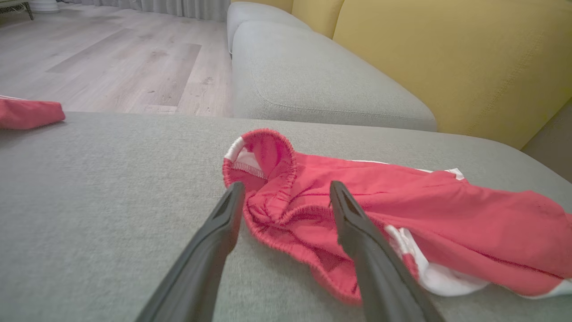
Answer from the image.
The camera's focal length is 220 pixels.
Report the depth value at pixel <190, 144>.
Approximately 24.9cm.

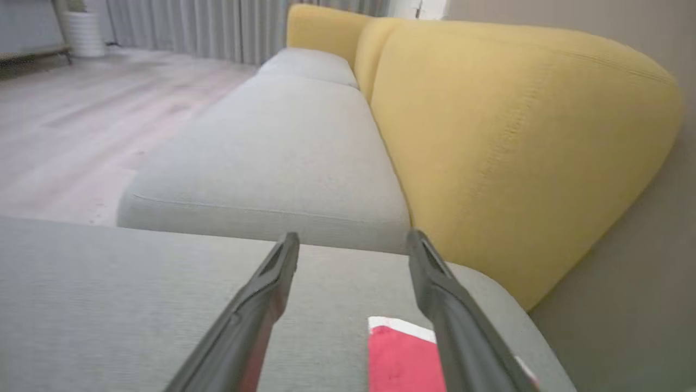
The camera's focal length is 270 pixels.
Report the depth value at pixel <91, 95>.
Approximately 162.1cm.

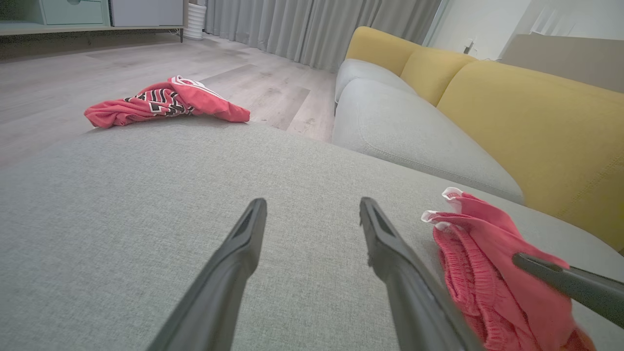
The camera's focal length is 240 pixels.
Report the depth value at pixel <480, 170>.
Approximately 68.7cm.

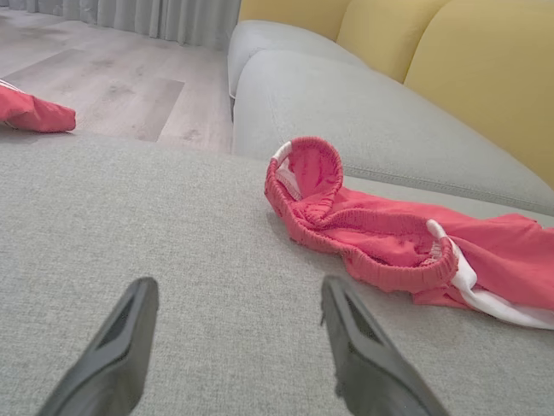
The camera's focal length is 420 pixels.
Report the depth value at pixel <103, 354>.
Approximately 7.3cm.

